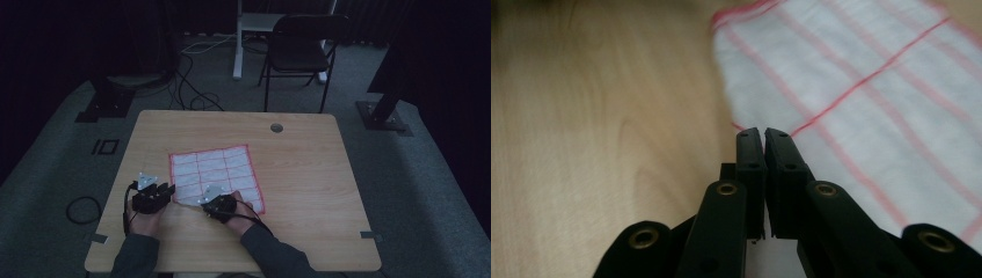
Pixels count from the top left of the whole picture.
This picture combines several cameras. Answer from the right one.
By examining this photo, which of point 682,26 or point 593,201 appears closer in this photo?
point 593,201

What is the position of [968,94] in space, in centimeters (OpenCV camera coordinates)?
(16.6, -3.2, 17.9)

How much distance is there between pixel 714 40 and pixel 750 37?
0.025 metres

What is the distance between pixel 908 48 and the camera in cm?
19.1

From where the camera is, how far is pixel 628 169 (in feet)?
0.397

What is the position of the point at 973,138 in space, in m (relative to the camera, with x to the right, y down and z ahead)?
(0.153, 0.000, 0.162)

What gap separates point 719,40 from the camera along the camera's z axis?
0.166 meters

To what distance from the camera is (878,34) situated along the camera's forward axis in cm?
19.3

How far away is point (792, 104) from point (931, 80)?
11.2cm

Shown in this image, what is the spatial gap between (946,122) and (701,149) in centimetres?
16.1

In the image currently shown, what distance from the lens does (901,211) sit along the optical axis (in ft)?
0.434

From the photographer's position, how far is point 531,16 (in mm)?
153

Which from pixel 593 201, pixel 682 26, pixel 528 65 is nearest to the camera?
pixel 593 201

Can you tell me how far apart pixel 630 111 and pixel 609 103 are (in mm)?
12

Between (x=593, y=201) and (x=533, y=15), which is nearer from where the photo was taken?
(x=593, y=201)

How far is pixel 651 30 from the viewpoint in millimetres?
162

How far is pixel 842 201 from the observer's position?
64mm

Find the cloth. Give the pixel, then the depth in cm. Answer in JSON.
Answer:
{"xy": [866, 76], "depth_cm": 17.2}
